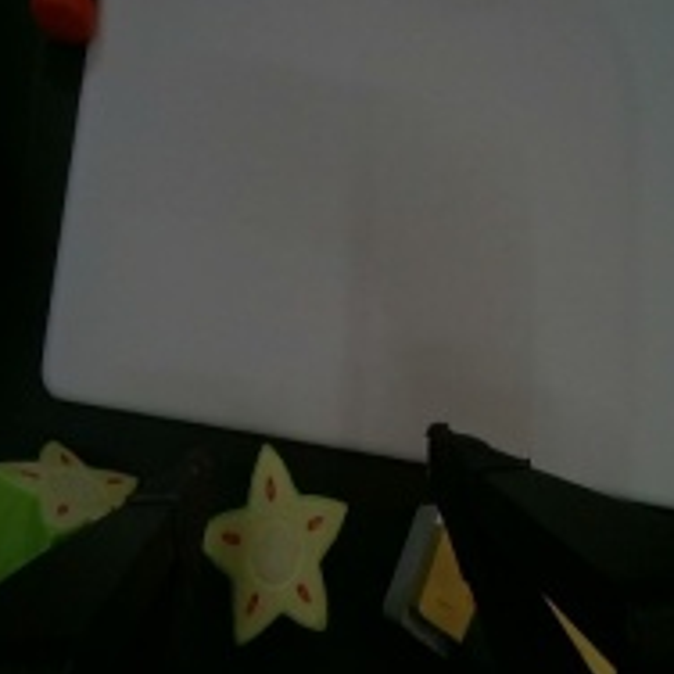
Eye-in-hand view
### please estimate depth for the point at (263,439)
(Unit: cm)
I'd say 19.9 cm.

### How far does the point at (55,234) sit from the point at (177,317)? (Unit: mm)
Straight line: 46 mm.

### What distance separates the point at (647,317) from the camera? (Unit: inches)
The depth is 9.3 in.

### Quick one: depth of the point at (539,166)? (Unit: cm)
Close to 23.2 cm.

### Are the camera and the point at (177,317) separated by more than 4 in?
yes

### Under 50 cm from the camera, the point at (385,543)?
yes

